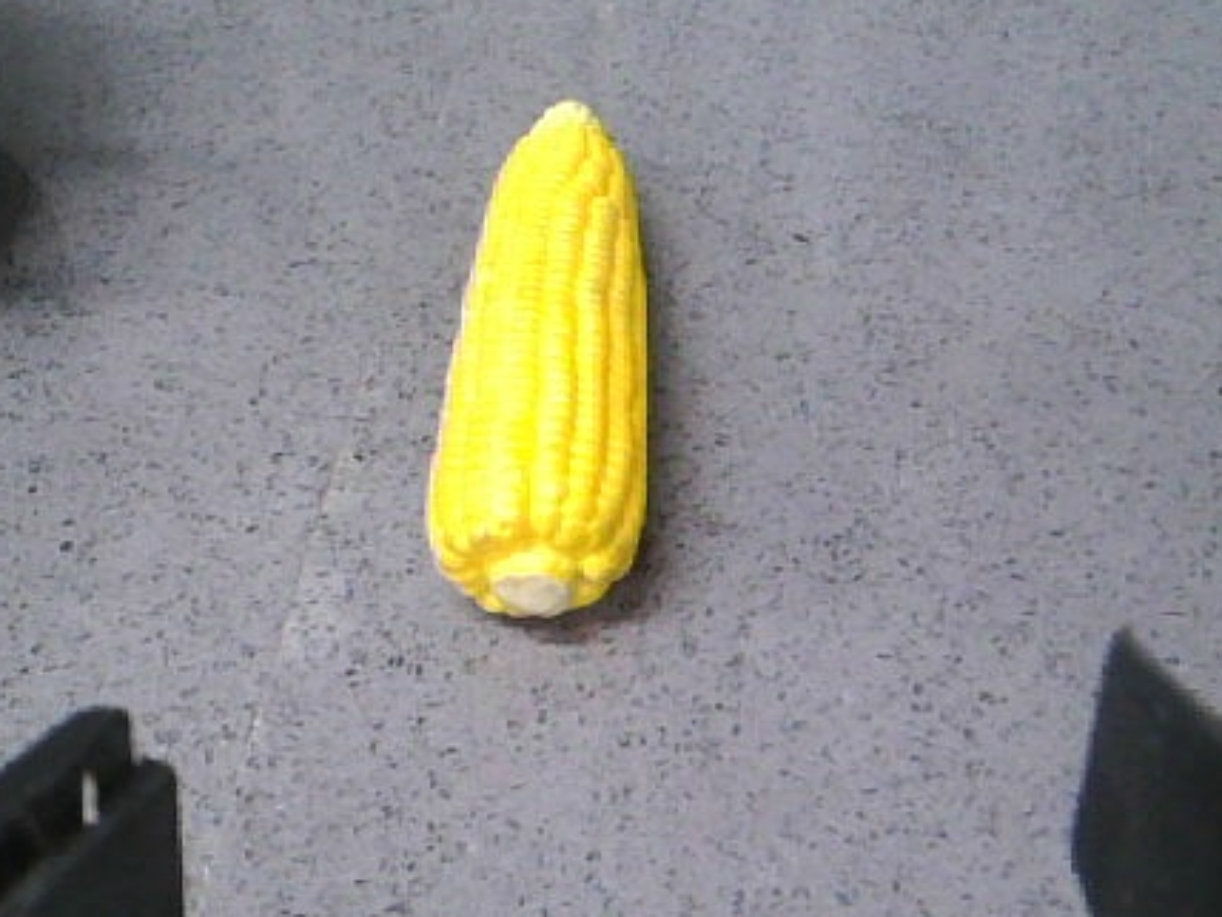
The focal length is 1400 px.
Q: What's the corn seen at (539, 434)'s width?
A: roughly 0.048 m
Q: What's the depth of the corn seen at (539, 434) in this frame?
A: roughly 0.320 m
